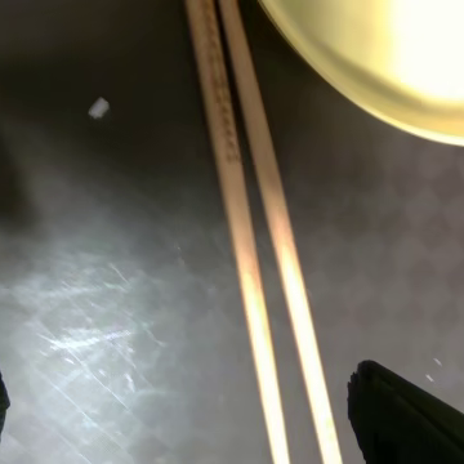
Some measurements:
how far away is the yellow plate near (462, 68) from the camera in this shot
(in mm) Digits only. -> 142
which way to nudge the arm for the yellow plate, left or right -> right
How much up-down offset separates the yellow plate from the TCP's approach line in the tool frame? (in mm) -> up by 60
